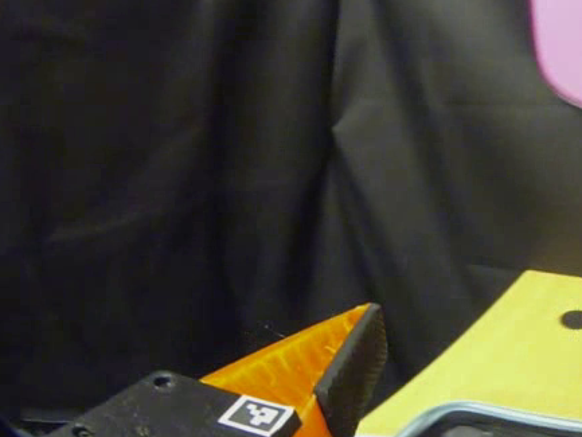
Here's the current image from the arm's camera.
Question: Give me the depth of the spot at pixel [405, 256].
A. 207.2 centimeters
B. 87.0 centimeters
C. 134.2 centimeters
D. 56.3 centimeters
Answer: B. 87.0 centimeters

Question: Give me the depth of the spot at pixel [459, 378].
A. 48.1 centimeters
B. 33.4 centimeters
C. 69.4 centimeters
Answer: A. 48.1 centimeters

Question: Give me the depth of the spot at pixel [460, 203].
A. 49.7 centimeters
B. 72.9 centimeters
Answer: B. 72.9 centimeters

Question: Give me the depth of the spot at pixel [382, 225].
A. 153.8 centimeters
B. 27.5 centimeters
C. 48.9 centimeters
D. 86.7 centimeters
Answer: D. 86.7 centimeters

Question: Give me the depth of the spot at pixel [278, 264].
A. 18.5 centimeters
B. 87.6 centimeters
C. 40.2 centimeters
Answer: B. 87.6 centimeters

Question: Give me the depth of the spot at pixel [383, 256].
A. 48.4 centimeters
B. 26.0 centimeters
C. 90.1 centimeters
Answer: C. 90.1 centimeters

